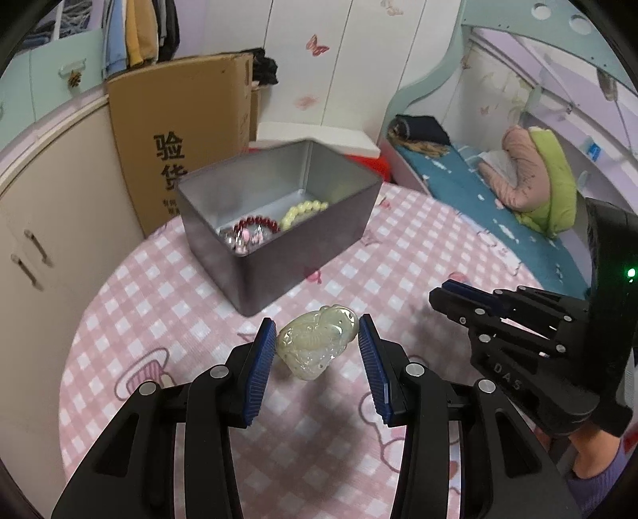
Query: Judging by the image, how wide do you think the pale green jade pendant is, in cm?
Result: My estimate is 2.9 cm.
Query: what is distance of the grey metal tin to the camera
Use cm.
Result: I'd say 17.7 cm.
Query: Distance of the pale green jade pendant from the lens, in cm?
Result: Estimated at 11.1 cm.
Query: Which has the lower depth value, the bed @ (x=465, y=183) or the cardboard box?
Result: That's the cardboard box.
